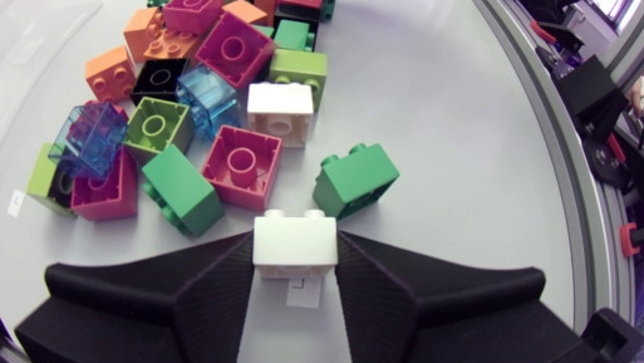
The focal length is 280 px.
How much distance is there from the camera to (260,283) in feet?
0.413

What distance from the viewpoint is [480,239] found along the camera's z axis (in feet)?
0.509

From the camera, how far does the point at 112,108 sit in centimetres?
10.2

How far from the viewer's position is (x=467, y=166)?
0.583 ft

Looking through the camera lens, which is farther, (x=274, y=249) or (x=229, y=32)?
(x=229, y=32)

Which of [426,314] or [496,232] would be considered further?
[496,232]

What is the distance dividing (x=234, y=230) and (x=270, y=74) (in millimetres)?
84

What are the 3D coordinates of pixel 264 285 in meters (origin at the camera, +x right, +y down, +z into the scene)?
(-0.026, 0.049, 0.126)

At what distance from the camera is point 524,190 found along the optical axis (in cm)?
17.9

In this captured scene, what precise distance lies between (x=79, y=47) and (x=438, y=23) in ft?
1.222

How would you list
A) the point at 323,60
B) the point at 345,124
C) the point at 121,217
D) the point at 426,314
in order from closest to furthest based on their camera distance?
1. the point at 426,314
2. the point at 121,217
3. the point at 323,60
4. the point at 345,124

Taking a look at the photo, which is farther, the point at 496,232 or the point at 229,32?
the point at 496,232

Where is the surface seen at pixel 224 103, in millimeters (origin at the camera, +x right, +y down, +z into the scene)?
(-48, -39, 132)

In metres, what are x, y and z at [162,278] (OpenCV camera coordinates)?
(-0.031, 0.020, 0.047)

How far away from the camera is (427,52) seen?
22.8 cm

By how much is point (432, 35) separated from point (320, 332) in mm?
272

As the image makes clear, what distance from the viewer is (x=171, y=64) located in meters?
0.148

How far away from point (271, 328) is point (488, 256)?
0.132m

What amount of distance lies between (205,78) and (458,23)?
11.76 inches

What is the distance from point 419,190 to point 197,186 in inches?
4.79

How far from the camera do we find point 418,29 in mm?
244

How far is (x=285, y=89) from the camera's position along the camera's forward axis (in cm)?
13.7

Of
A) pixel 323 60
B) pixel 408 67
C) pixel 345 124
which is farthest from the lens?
pixel 408 67
